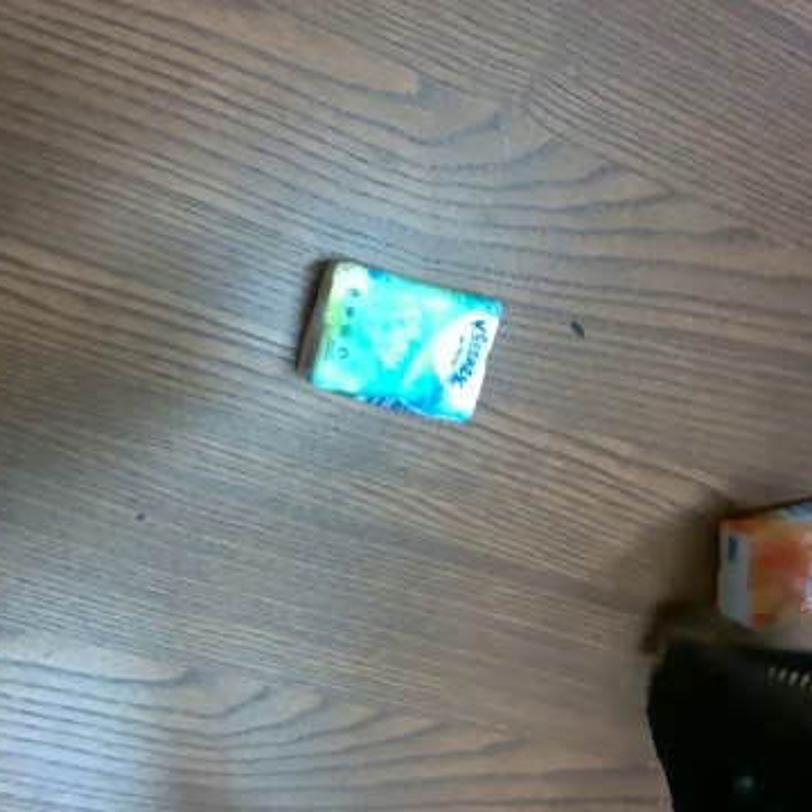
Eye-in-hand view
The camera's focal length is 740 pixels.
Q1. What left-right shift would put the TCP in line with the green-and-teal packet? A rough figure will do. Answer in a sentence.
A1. The horizontal offset in the image from the tool tip to the green-and-teal packet is 4 centimetres right.

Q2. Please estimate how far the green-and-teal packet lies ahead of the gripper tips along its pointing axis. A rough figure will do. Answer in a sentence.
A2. The forward distance from the fingertips along the approach axis to the green-and-teal packet is 21 centimetres.

